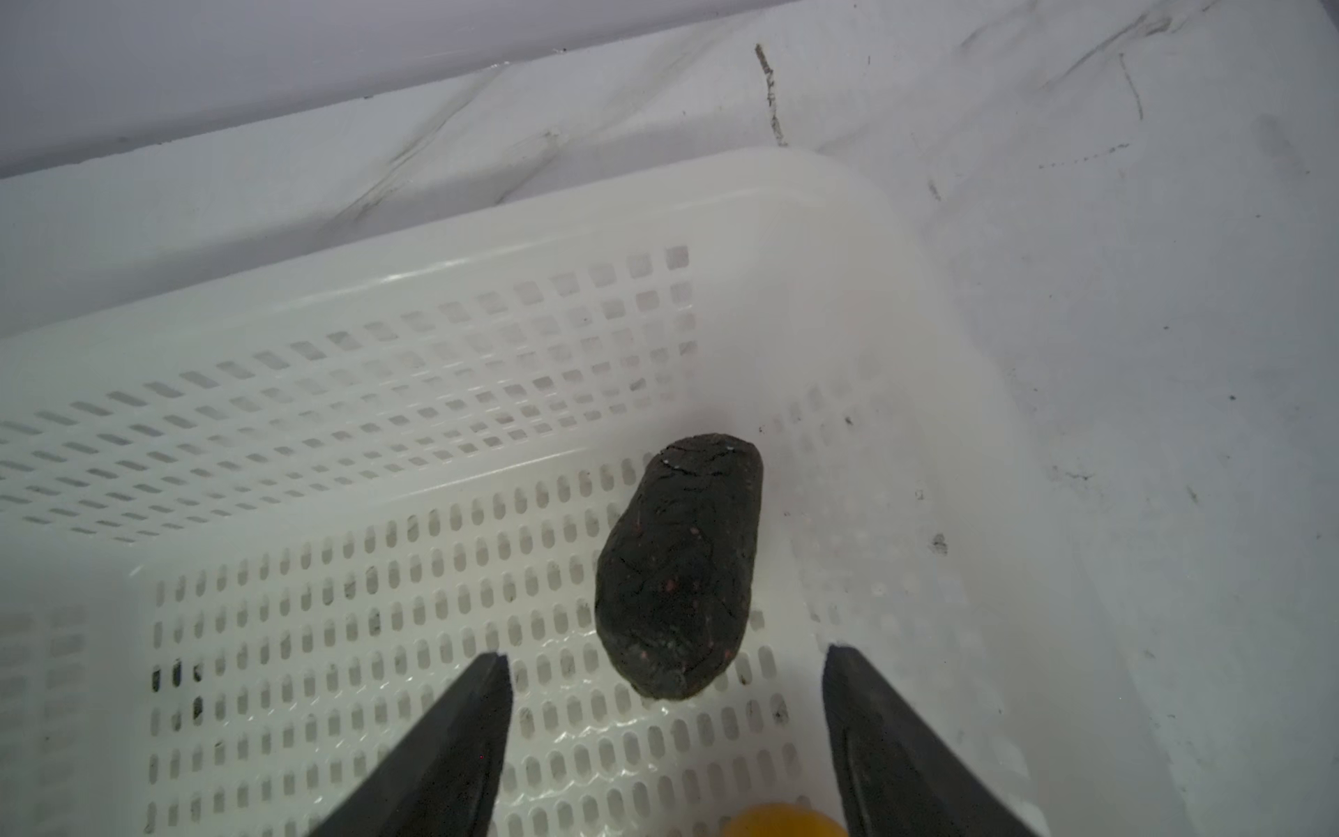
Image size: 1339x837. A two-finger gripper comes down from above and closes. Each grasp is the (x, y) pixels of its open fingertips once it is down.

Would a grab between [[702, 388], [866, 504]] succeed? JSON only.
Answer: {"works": false, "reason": "slips"}

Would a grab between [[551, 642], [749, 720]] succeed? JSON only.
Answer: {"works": false, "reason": "slips"}

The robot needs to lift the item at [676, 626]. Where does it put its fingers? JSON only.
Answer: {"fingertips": [[582, 529], [780, 575]]}

